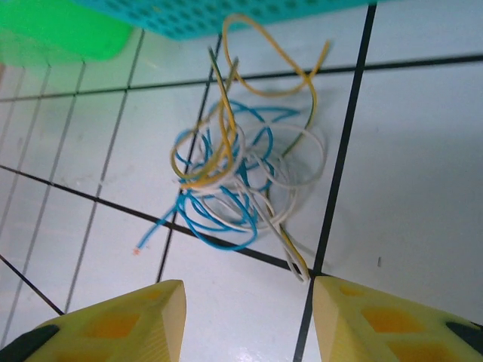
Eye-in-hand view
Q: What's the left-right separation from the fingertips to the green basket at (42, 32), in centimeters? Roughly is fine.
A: 15 centimeters to the left, roughly.
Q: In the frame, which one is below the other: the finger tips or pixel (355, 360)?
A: In the frame, pixel (355, 360) is below the finger tips.
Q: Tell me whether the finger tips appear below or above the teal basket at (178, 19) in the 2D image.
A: The finger tips appear below the teal basket at (178, 19) in the 2D image.
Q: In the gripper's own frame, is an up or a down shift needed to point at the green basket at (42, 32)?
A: In gripper coordinates, the vertical direction toward the green basket at (42, 32) is up.
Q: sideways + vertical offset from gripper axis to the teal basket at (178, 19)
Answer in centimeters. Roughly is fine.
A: Aligning the claw with the teal basket at (178, 19) in the gripper's own frame takes 4 centimeters to the left and 8 centimeters up.
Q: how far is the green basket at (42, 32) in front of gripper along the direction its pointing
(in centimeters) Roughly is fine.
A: The green basket at (42, 32): 18 centimeters.
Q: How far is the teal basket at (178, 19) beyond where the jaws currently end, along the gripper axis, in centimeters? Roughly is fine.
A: 14 centimeters ahead.
